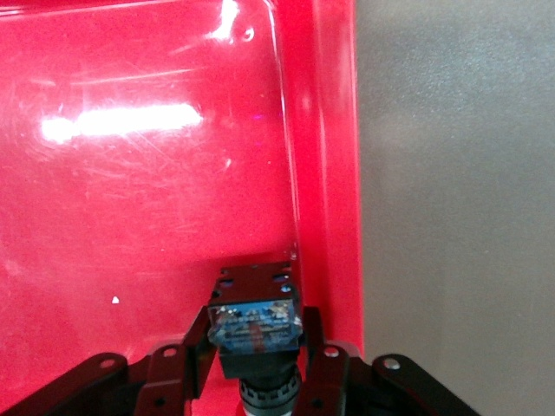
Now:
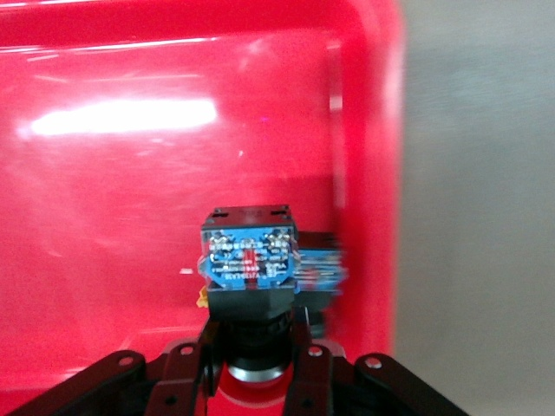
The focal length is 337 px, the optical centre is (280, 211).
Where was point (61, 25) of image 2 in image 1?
out of view
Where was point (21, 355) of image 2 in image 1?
out of view
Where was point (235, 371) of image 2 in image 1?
out of view
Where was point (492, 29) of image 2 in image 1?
out of view
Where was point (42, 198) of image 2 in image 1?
out of view
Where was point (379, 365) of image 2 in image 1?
on the gripper
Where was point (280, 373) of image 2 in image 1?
out of view
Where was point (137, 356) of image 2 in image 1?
on the gripper
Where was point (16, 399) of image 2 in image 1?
out of view
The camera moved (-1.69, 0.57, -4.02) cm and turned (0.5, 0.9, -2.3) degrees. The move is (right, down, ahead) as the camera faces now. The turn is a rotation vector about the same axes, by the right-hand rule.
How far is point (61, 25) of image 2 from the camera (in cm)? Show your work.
Same point in image 1: out of view, so can't triangulate
Depth by eye ≈ 16.3 cm
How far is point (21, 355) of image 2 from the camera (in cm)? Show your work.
Same point in image 1: out of view, so can't triangulate
Depth by eye ≈ 23.1 cm
